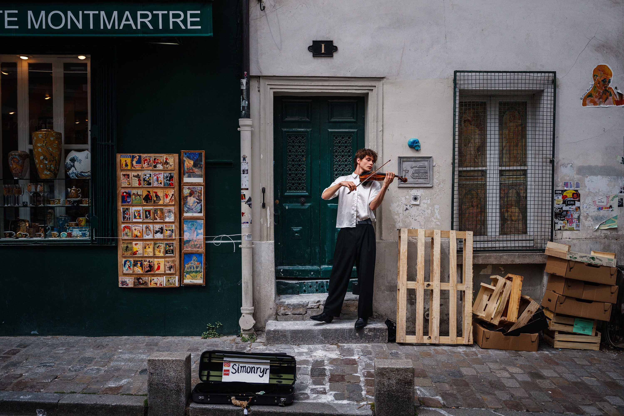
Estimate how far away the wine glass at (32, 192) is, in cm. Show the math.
Edges: (30, 182), (35, 205)
Physical size ≈ 30.2 cm
Size in the image = √((35 - 30)² + (205 - 182)²) = 24 px
Focal length ≈ 440 px
Depth = focal length × physical size / size in the image = 440 × 30.2 / 24 = 553.7 cm
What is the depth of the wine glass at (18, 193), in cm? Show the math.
Edges: (18, 184), (18, 205)
Physical size ≈ 27.4 cm
Size in the image = 205 - 184 = 21 px
Depth = focal length × physical size / size in the image = 440 × 27.4 / 21 = 574.1 cm
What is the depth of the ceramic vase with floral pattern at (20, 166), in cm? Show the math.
Edges: (18, 150), (18, 178)
Physical size ≈ 35.7 cm
Size in the image = 178 - 150 = 28 px
Depth = focal length × physical size / size in the image = 440 × 35.7 / 28 = 561.0 cm
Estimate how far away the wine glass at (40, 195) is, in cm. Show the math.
Edges: (41, 182), (40, 205)
Physical size ≈ 29.3 cm
Size in the image = √((41 - 40)² + (205 - 182)²) = 23 px
Depth = focal length × physical size / size in the image = 440 × 29.3 / 23 = 560.5 cm
